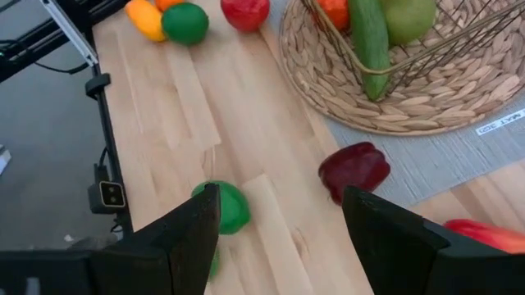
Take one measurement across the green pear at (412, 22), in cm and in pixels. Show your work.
Physical size ~ 6.5 cm
Edge pixels: (386, 22), (433, 22)
Size in pixels = 433 - 386 = 47 px
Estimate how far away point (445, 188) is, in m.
0.335
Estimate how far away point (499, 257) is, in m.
0.045
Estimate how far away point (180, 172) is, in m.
0.446
